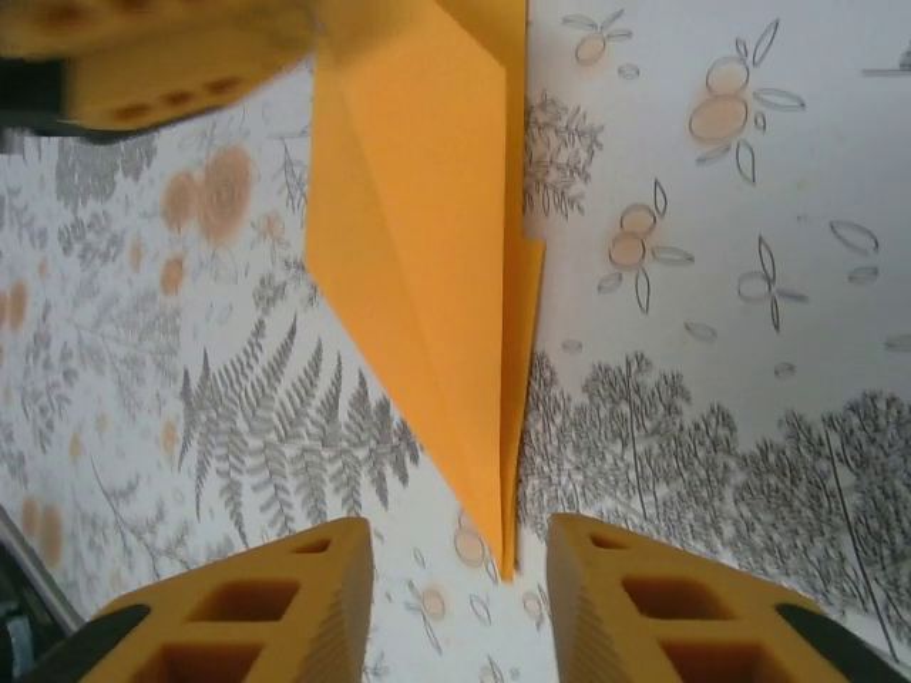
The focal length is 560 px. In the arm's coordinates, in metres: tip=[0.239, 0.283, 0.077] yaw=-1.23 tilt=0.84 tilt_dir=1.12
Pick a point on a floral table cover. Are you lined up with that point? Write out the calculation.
Floral table cover: at (197, 416)
Going straight down, the gripper lands at: (610, 492)
Offset right in the image ~ -0.200 m
Offset up in the image ~ 0.016 m
Image right, in the arm's axes = (cos(yaw), sin(yaw)) = (cos(-1.23), sin(-1.23)) = (0.334, -0.942)
Image up, in the arm's axes = (-sin(yaw), cos(yaw)) = (0.942, 0.334)
Move = offset right * image right + offset up * image up = -0.200 * (0.334, -0.942) + 0.016 * (0.942, 0.334) = (-0.052, 0.194) m
Target = tip + move = (0.239, 0.283) + (-0.052, 0.194) = (0.187, 0.477) m
Length of the move = sqrt((-0.052)**2 + 0.194**2) = 0.201 m
Lined up (within 0.02 m)? 0.201 >= 0.02, so no
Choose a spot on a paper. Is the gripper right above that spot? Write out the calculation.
Paper: at (422, 262)
Going straight down, the gripper lands at: (610, 492)
Offset right in the image ~ -0.053 m
Offset up in the image ~ 0.066 m
Image right, in the arm's axes = (cos(yaw), sin(yaw)) = (cos(-1.23), sin(-1.23)) = (0.334, -0.942)
Image up, in the arm's axes = (-sin(yaw), cos(yaw)) = (0.942, 0.334)
Move = offset right * image right + offset up * image up = -0.053 * (0.334, -0.942) + 0.066 * (0.942, 0.334) = (0.044, 0.072) m
Target = tip + move = (0.239, 0.283) + (0.044, 0.072) = (0.283, 0.355) m
Length of the move = sqrt(0.044**2 + 0.072**2) = 0.084 m
Lined up (within 0.02 m)? 0.084 >= 0.02, so no
